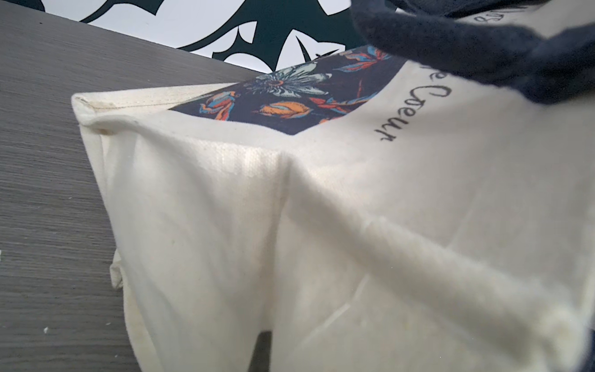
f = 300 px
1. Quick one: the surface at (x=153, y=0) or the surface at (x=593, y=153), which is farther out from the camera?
the surface at (x=153, y=0)
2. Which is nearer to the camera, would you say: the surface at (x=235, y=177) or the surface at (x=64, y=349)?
the surface at (x=235, y=177)
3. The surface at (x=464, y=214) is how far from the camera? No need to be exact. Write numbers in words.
six centimetres
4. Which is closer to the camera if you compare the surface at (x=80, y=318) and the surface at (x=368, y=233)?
the surface at (x=368, y=233)
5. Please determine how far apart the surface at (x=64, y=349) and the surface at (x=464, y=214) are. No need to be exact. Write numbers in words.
twenty-four centimetres
